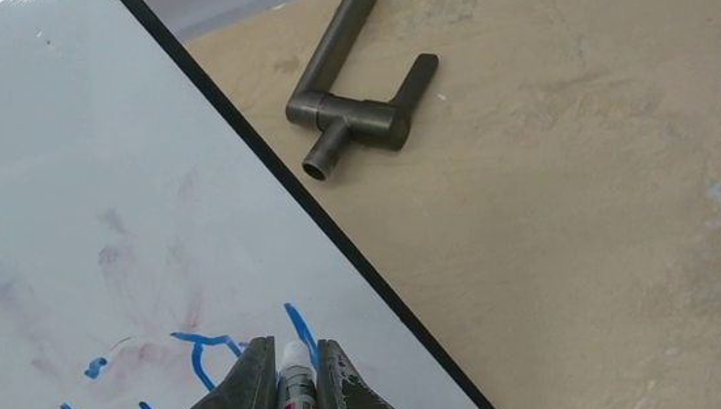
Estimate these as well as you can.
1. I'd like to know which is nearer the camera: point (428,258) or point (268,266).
point (268,266)
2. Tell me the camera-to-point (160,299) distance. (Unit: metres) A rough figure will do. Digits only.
0.20
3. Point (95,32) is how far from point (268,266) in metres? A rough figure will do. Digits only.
0.10
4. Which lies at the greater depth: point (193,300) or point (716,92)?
point (716,92)
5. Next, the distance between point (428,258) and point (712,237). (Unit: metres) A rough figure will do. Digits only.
0.14
